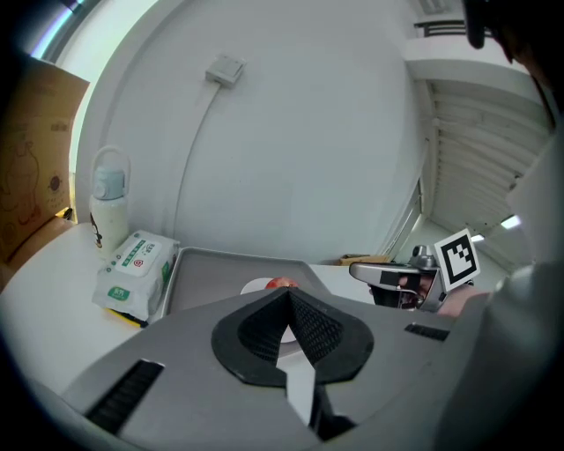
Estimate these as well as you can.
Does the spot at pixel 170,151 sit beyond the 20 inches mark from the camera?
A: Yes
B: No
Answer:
B
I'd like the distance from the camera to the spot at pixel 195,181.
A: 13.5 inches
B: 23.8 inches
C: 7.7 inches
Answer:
A
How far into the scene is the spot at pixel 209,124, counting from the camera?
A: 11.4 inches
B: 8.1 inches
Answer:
A
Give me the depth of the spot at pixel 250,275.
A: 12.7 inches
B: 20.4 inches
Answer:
A
